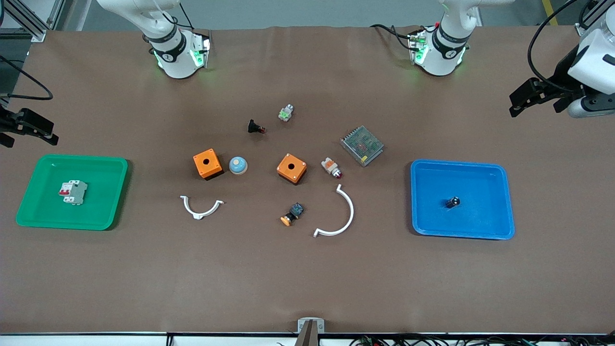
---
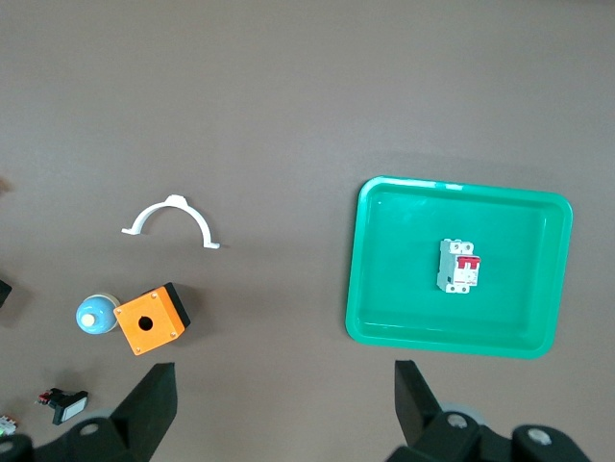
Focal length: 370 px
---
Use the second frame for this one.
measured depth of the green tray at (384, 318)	606 millimetres
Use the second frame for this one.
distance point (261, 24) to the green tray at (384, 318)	501 millimetres
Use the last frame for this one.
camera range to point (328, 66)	572 millimetres
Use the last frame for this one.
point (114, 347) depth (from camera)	611 millimetres
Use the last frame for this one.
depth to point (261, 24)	567 millimetres
